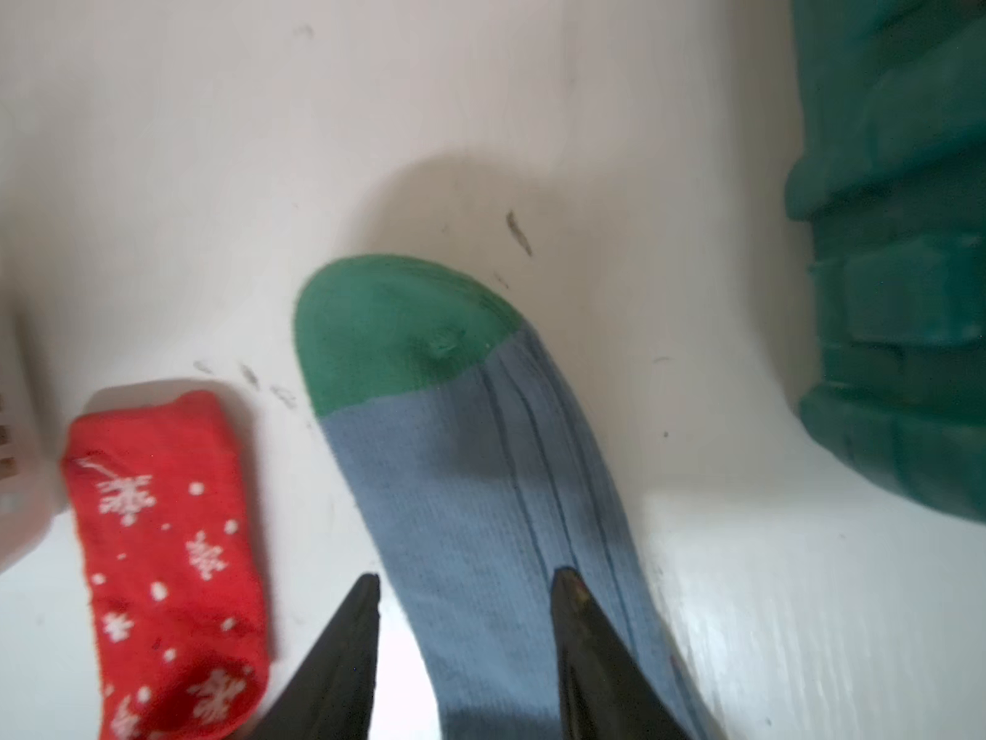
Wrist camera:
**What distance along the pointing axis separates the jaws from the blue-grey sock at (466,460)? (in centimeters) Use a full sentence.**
Along the gripper's pointing direction, the blue-grey sock at (466,460) lies ahead of the fingertips by 3.0cm.

